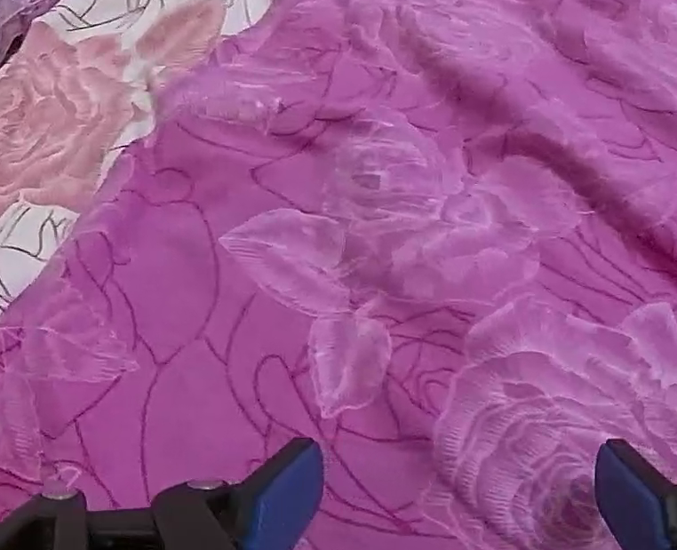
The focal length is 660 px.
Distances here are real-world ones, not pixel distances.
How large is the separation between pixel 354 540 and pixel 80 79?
9.78 inches

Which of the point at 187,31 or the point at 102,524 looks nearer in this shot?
the point at 102,524

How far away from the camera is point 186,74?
0.29 m

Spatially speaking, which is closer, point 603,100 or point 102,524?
point 102,524

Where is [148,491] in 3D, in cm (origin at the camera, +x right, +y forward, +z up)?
(-5.6, 17.7, -6.0)

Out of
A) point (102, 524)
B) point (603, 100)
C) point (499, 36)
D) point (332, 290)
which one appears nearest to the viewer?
point (102, 524)

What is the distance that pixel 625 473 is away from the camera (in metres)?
0.12

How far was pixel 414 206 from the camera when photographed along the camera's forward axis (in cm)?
23.4

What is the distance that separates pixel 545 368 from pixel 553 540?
52mm

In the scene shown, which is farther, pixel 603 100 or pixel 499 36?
pixel 499 36

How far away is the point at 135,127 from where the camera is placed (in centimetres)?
27.8

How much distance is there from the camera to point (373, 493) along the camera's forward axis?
0.18 meters

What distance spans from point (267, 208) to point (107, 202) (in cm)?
6.6

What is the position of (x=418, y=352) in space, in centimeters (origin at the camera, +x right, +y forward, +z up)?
(2.4, 20.0, -2.3)

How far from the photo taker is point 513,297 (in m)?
0.21

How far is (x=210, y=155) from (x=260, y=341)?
0.09 metres

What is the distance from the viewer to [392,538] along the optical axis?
0.17 metres

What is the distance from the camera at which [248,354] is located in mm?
208

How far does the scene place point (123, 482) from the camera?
7.00 inches

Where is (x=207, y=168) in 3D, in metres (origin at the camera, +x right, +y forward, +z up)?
(-0.053, 0.259, 0.042)

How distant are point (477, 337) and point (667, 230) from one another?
8.6 cm

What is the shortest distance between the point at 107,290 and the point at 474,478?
13.7 centimetres

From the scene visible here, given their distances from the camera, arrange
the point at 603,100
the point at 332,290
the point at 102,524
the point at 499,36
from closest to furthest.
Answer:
the point at 102,524 → the point at 332,290 → the point at 603,100 → the point at 499,36
